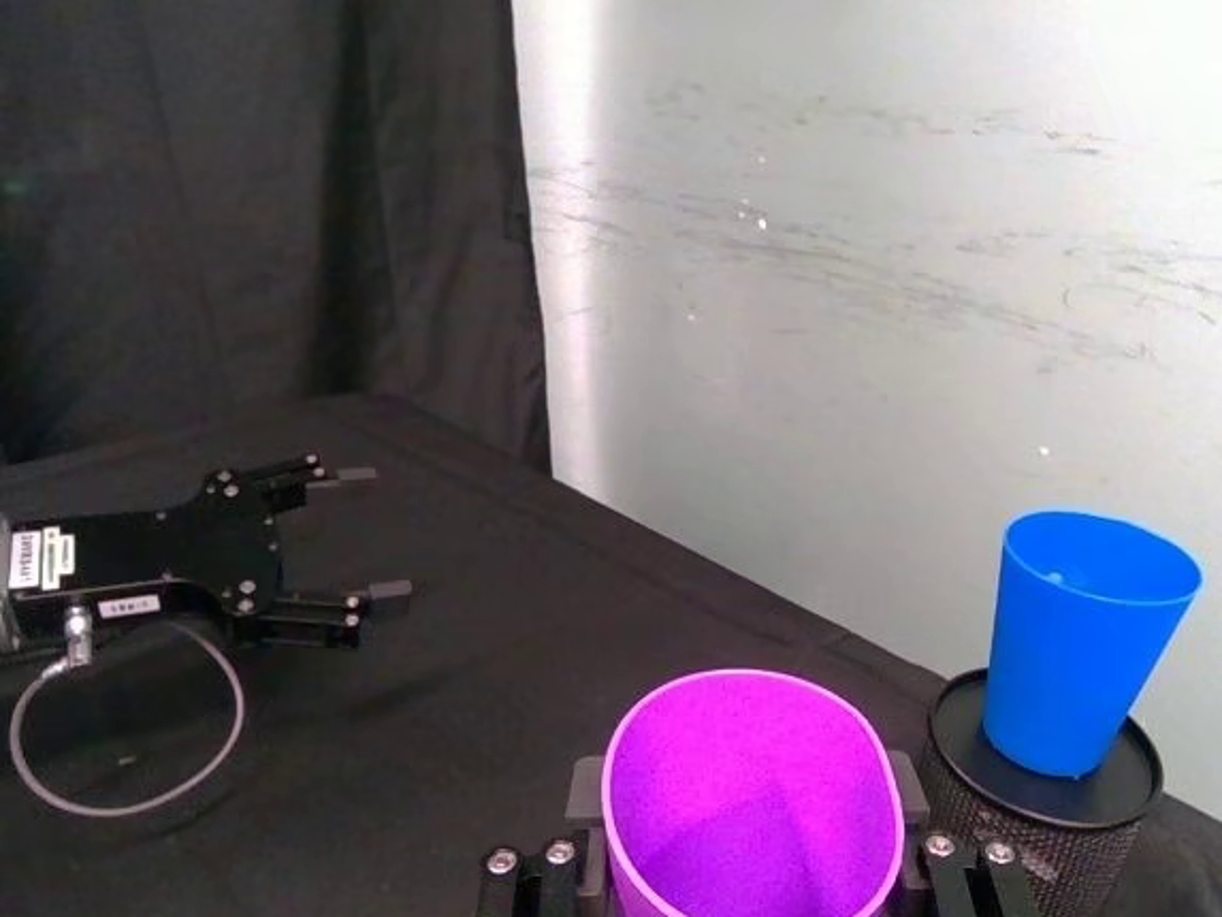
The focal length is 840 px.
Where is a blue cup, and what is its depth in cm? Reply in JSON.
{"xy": [1073, 692], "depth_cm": 27.9}
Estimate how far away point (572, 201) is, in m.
1.00
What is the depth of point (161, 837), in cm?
37.2
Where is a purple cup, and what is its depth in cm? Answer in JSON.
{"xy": [751, 800], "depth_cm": 16.9}
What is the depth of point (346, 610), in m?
0.37
